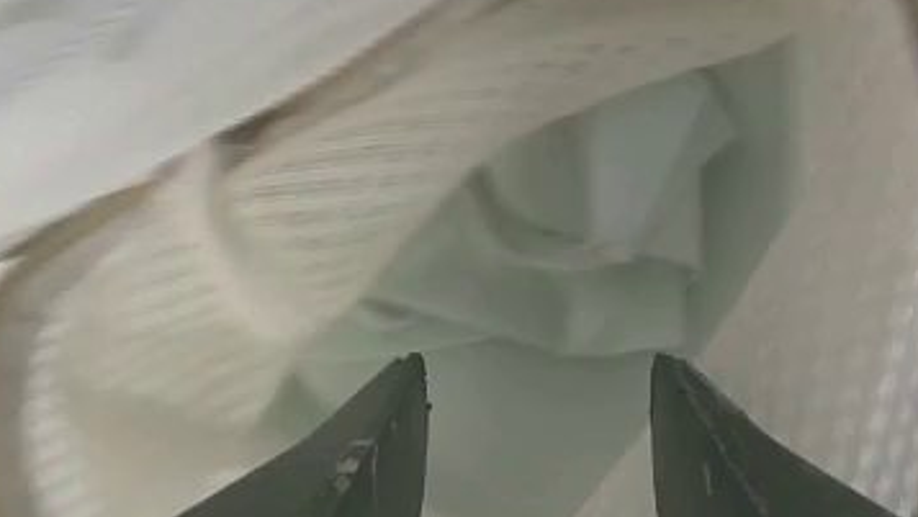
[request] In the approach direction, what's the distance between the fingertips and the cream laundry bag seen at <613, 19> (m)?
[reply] 0.043 meters
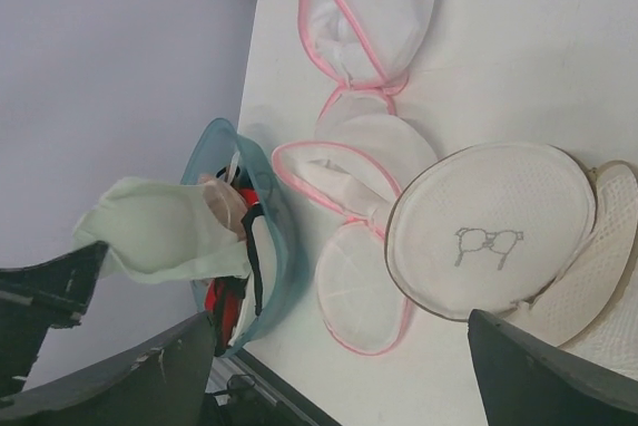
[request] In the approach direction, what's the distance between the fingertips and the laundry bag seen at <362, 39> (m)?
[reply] 0.358 meters
